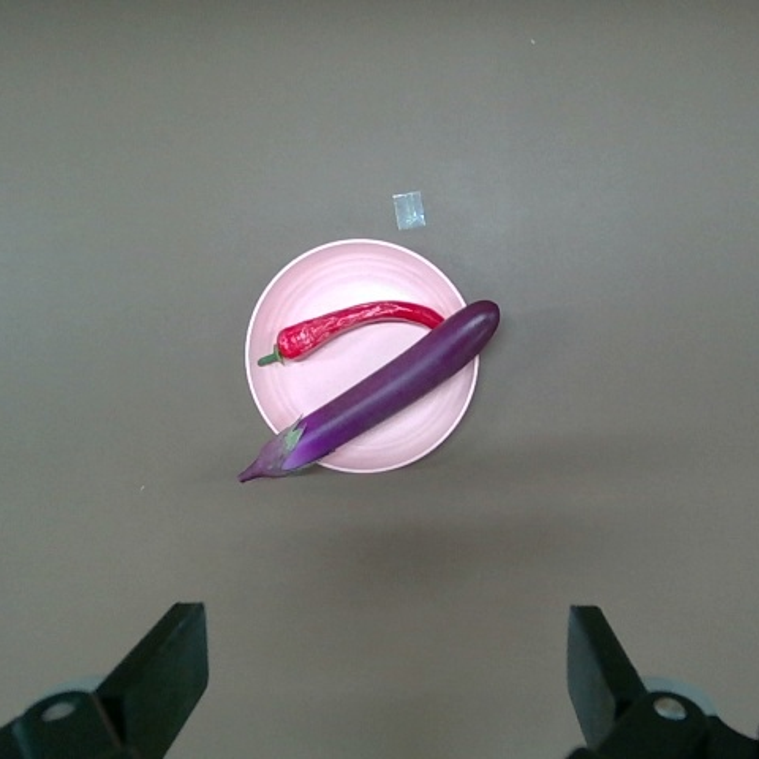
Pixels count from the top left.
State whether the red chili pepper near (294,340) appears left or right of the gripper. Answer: With the gripper as reference, the red chili pepper near (294,340) sits to the left.
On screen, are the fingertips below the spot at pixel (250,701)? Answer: No.
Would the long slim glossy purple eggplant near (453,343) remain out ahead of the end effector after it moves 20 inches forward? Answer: no
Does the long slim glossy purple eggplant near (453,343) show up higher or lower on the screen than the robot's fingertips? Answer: The long slim glossy purple eggplant near (453,343) is higher in the picture.
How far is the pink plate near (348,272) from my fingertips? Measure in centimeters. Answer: The pink plate near (348,272) is located 39.7 centimeters from the end effector's fingertips.
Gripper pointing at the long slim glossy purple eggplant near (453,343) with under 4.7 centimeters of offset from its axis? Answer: no
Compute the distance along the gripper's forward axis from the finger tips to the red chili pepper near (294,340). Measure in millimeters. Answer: Ignoring sideways offset, the red chili pepper near (294,340) is ahead of the fingertips along the gripper's axis by 364 millimeters.
